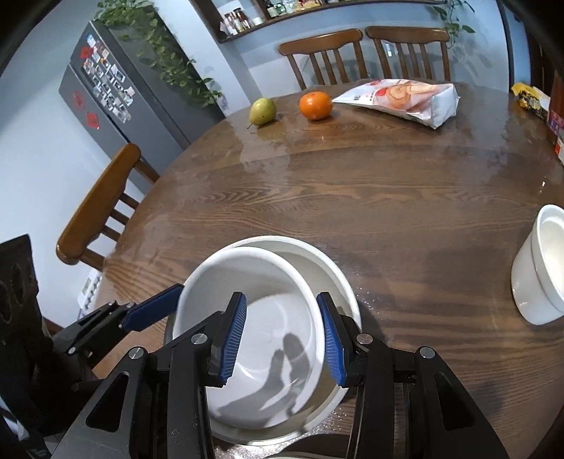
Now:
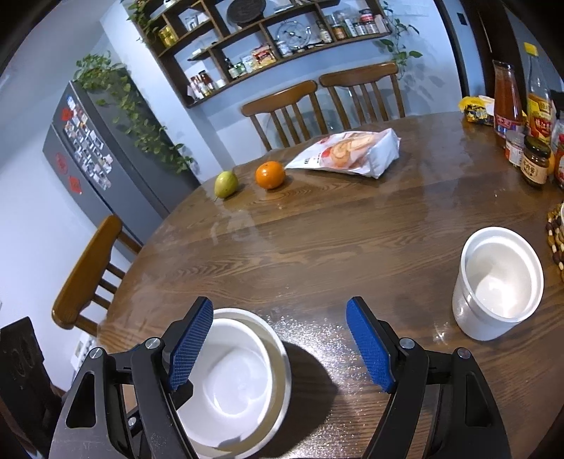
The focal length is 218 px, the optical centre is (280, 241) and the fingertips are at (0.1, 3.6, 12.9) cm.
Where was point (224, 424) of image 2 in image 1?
[241, 382]
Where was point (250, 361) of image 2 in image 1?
[284, 304]
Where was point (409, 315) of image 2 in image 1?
[465, 277]
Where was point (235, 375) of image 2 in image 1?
[264, 322]
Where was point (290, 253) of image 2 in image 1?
[338, 186]
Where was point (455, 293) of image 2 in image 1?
[515, 265]
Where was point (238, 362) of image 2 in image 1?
[268, 306]
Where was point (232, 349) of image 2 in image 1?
[263, 288]
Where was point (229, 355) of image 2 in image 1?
[258, 295]
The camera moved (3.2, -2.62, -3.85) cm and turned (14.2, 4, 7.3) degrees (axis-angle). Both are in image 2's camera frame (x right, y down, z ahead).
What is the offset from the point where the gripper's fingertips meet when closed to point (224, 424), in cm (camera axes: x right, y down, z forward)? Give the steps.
In image 1: (241, 382)
Lens distortion: too large to triangulate
Depth ≈ 14.7 cm
Right of the camera ≈ -5.3 cm
Down from the camera ≈ 17.4 cm
From the fingertips = (right, down, depth) - fingertips = (-5.3, 17.4, 14.7) - (0.1, 3.6, 12.9) = (-5.4, 13.8, 1.8) cm
Between the fingers? no
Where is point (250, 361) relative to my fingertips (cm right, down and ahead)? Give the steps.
In image 1: (284, 304)
Lens distortion: too large to triangulate
Depth ≈ 18.9 cm
Right of the camera ≈ -2.9 cm
Down from the camera ≈ 11.8 cm
From the fingertips = (right, down, depth) - fingertips = (-2.9, 11.8, 18.9) - (0.1, 3.6, 12.9) = (-3.0, 8.2, 6.0) cm
Between the fingers? no
